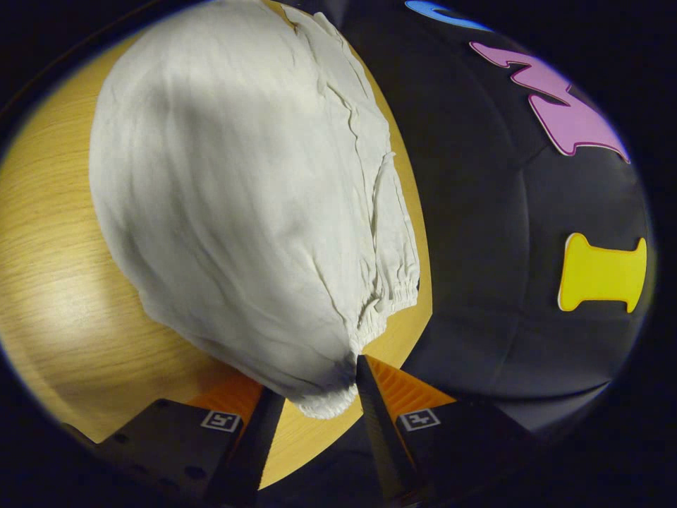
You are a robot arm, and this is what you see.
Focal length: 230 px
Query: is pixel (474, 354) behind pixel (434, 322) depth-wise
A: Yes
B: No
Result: B
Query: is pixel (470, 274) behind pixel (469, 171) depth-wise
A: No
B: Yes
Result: B
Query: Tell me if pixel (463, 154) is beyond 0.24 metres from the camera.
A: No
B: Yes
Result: B
